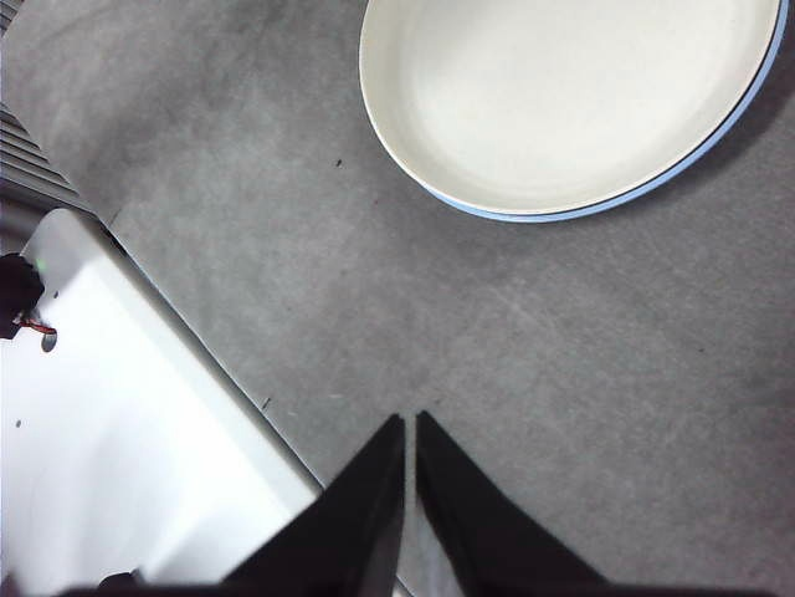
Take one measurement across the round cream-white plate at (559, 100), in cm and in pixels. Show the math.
True size ≈ 18.7 cm
Edges: (367, 111), (744, 111)
Size in the image = 744 − 367 = 377 px
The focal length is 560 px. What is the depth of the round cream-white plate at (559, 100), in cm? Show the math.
Distance from the camera = focal length × true size / size in the image = 560 × 18.7 / 377 = 27.8 cm
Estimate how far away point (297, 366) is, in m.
0.341
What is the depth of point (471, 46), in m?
0.327
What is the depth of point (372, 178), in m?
0.346
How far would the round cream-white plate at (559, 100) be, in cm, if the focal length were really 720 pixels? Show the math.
Distance from the camera = focal length × true size / size in the image = 720 × 18.7 / 377 = 35.7 cm
